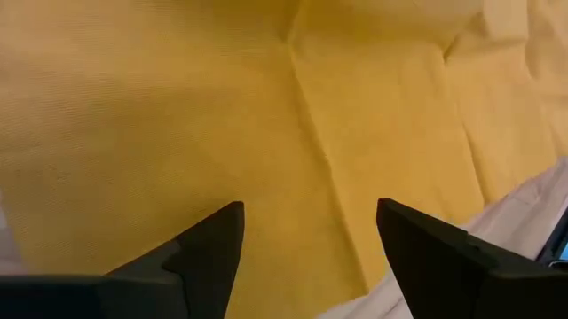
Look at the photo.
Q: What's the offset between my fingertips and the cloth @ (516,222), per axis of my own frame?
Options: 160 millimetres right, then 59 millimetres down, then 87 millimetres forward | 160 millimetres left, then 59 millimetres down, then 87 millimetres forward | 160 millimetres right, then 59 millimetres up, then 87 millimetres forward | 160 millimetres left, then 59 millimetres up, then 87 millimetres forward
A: 160 millimetres right, then 59 millimetres down, then 87 millimetres forward
